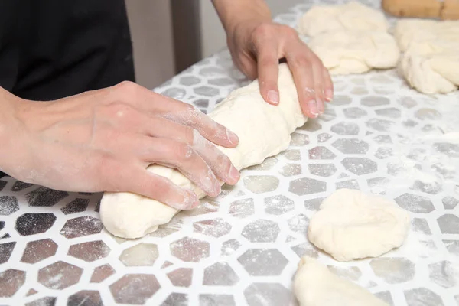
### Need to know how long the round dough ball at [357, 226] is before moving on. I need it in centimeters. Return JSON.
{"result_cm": 8.0}

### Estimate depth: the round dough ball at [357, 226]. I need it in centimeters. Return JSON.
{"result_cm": 64.0}

